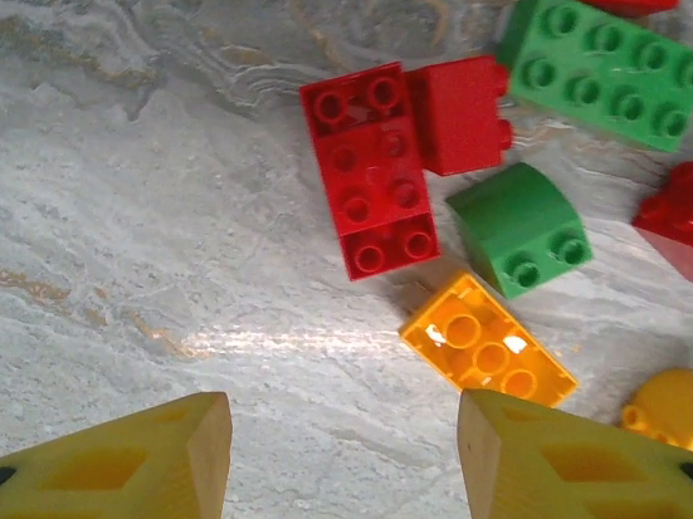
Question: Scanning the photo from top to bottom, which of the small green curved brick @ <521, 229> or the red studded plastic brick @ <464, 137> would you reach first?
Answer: the red studded plastic brick

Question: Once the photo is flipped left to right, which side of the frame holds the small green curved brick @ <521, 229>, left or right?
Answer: left

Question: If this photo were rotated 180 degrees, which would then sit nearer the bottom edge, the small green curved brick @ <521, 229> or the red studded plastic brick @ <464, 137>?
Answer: the red studded plastic brick

